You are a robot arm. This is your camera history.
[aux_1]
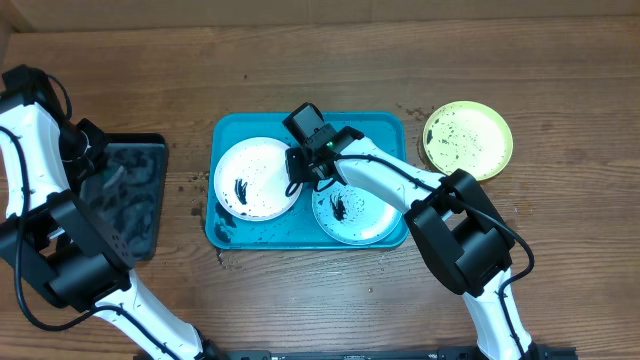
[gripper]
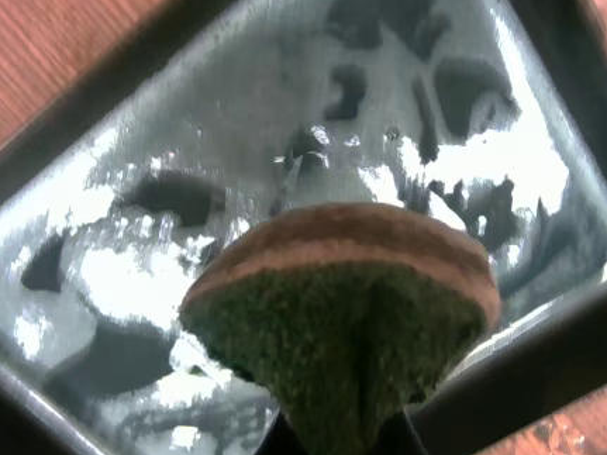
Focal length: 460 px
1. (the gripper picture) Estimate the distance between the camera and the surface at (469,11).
15 cm.
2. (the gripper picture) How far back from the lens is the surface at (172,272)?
19 cm.
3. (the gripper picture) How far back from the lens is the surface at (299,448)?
6 cm.
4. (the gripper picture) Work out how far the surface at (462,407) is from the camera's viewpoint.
19 cm.
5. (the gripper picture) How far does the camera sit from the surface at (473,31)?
15 cm.
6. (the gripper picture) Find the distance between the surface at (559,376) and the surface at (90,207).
20 cm.
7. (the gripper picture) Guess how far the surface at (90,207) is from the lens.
18 cm.
